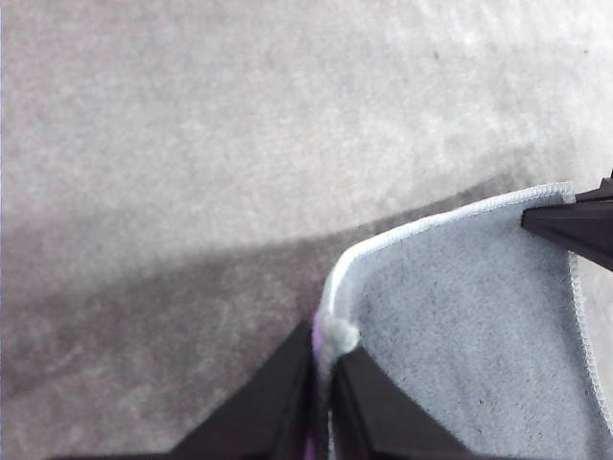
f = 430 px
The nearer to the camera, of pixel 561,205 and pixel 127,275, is pixel 127,275.
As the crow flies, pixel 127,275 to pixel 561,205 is 9 in.
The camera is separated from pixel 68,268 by 5 in.
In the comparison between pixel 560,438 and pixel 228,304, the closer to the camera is pixel 228,304.
